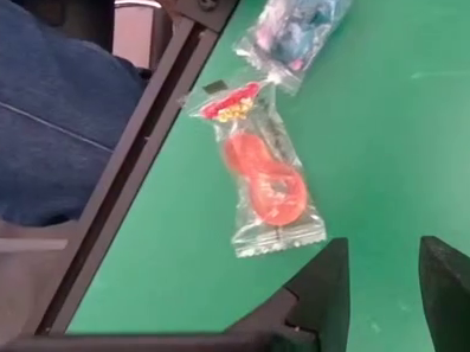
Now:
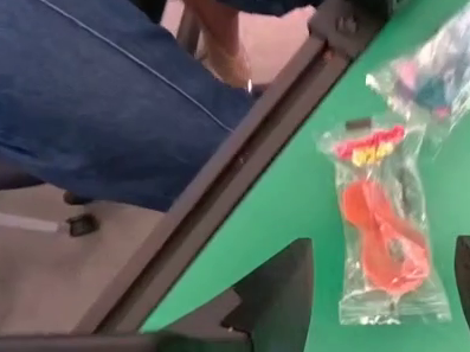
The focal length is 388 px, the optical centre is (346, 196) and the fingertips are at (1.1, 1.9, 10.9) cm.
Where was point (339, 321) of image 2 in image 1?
[235, 254]
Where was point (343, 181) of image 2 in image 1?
[222, 138]
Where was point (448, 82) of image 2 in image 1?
[290, 39]
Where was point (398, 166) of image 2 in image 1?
[264, 118]
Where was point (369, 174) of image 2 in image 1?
[236, 128]
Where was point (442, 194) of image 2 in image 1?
[306, 136]
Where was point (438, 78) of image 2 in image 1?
[283, 37]
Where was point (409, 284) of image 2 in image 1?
[289, 215]
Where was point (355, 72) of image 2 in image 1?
[223, 42]
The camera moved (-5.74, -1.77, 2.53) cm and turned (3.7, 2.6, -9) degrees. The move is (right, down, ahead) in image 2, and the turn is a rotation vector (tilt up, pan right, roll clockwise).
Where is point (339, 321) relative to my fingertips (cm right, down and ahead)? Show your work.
Same point in image 1: (235, 254)
Lens distortion: small
Without the rotation = (235, 254) rotated by (-3.7, -2.6, 9) degrees = (205, 261)
Disparity in x = 205 - 339 = -134 px
Pixels from centre = 205 - 346 = -141 px
Depth = (focal length × move right - pixels from centre × move ahead) / disparity = (388 × (-5.74) - (-141) × 2.53) / (-134) = (-2227.12 - (-356.73)) / (-134) = -1870.39 / (-134) = 14.0 cm
Right of the camera = (x - centre x) × depth / focal length = (339 - 346) × 14.0 / 388 = -0.3 cm
Down from the camera = (y - centre y) × depth / focal length = (321 - 196) × 14.0 / 388 = 4.5 cm
Offset = (right, down, depth) - fingertips = (-0.3, 4.5, 14.0) - (1.1, 1.9, 10.9) = (-1.4, 2.6, 3.1) cm
Would closing now pinch that exact spot? no
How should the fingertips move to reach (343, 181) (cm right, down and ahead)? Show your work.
Same point in image 1: (222, 138)
Lens distortion: small
Without the rotation = (222, 138) rotated by (-3.7, -2.6, 9) degrees = (212, 143)
Disparity in x = 212 - 343 = -131 px
Pixels from centre = 212 - 346 = -134 px
Depth = (focal length × move right - pixels from centre × move ahead) / disparity = (388 × (-5.74) - (-134) × 2.53) / (-131) = (-2227.12 - (-339.02)) / (-131) = -1888.1 / (-131) = 14.4 cm
Right of the camera = (x - centre x) × depth / focal length = (343 - 346) × 14.4 / 388 = -0.1 cm
Down from the camera = (y - centre y) × depth / focal length = (181 - 196) × 14.4 / 388 = -0.6 cm
Offset = (right, down, depth) - fingertips = (-0.1, -0.6, 14.4) - (1.1, 1.9, 10.9) = (-1.2, -2.5, 3.5) cm
Would closing now pinch that exact spot? no
